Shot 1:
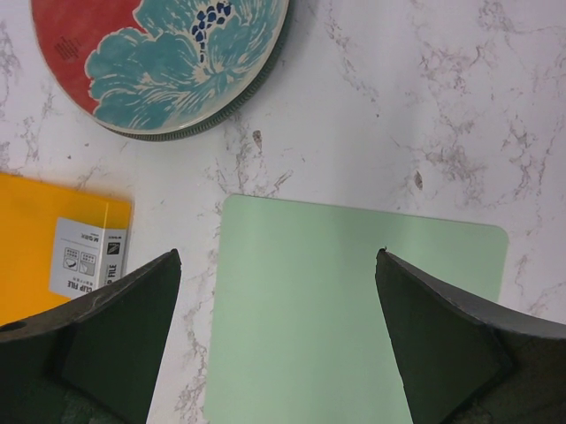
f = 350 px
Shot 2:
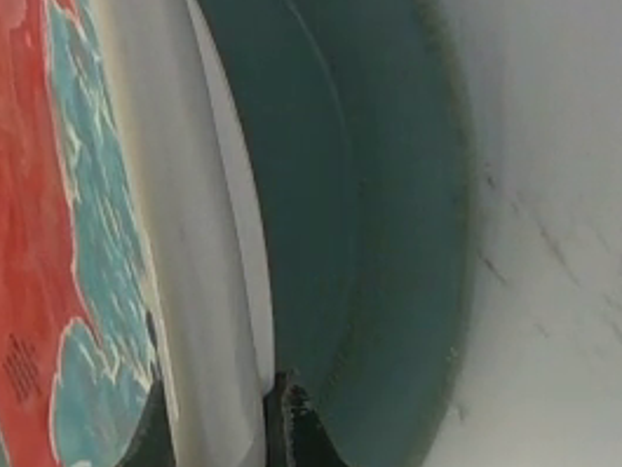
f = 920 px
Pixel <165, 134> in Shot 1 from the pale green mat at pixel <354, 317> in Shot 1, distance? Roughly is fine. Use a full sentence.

A string stretched from pixel <165, 134> in Shot 1 to the pale green mat at pixel <354, 317> in Shot 1 would measure 206mm.

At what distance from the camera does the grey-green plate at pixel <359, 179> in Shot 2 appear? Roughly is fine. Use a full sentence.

The distance from the camera to the grey-green plate at pixel <359, 179> in Shot 2 is 198mm.

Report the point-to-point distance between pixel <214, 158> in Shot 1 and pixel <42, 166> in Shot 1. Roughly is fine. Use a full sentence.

The vector from pixel <214, 158> in Shot 1 to pixel <42, 166> in Shot 1 has a length of 178mm.

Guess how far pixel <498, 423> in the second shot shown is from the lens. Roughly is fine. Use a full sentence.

Pixel <498, 423> in the second shot shown lies at roughly 203mm from the camera.

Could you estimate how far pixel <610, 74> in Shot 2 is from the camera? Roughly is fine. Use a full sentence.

The distance from the camera to pixel <610, 74> in Shot 2 is 182mm.

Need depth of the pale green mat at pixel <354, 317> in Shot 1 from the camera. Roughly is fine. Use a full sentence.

As far as I can tell, the pale green mat at pixel <354, 317> in Shot 1 is 272mm from the camera.

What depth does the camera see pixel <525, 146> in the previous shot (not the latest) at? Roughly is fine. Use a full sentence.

The camera's distance to pixel <525, 146> in the previous shot (not the latest) comes out to 237mm.

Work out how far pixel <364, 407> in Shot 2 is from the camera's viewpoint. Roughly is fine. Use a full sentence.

Along the camera's viewing axis, pixel <364, 407> in Shot 2 is 200mm out.

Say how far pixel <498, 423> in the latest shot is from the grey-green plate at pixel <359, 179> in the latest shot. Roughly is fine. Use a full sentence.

The actual distance between pixel <498, 423> in the latest shot and the grey-green plate at pixel <359, 179> in the latest shot is close to 62mm.

